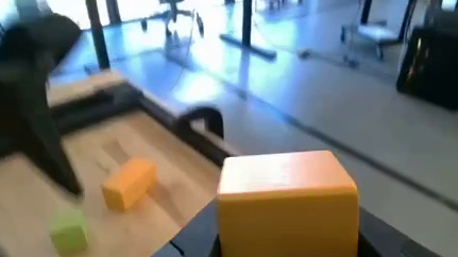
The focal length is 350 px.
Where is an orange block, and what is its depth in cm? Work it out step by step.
Pixel: (286, 225)
Edge pixels: (219, 232), (358, 225)
Span in pixels = sqrt((358 - 219)**2 + (232 - 225)**2) = 139 px
Actual span ~ 3.1 cm
Distance from the camera = focal length * actual span / span in pixels = 350 * 3.1 / 139 = 7.8 cm
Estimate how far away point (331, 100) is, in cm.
254.5
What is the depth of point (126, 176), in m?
0.395
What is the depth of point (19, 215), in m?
0.380
